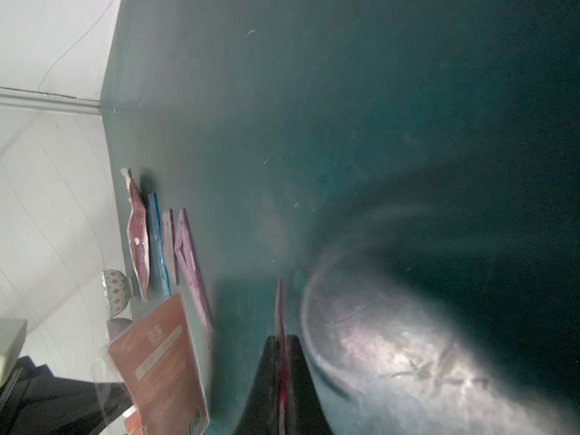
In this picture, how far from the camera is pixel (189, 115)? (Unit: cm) Approximately 24.1 centimeters.
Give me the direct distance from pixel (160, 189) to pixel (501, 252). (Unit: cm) Best guess: 36.2 centimeters.
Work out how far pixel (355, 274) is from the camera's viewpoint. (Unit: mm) The depth is 123 millimeters.
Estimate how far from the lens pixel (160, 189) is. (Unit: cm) That's 33.7 centimeters.
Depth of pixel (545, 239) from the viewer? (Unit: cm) I'd estimate 7.6 centimeters.
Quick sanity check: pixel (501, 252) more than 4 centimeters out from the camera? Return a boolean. true
